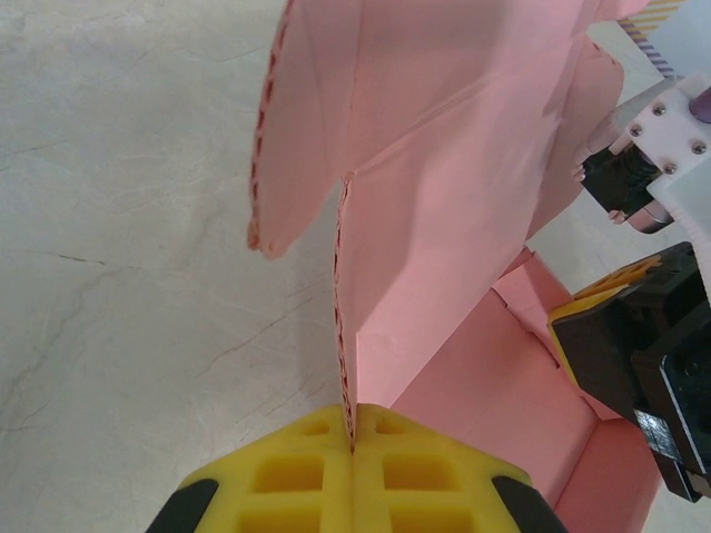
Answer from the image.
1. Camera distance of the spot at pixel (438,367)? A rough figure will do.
9 in
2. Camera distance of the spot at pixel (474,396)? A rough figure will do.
9 in
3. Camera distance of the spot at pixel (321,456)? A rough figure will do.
3 in
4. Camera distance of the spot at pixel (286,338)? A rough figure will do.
8 in
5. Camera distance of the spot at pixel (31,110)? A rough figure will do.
8 in
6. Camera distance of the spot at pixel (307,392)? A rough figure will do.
8 in
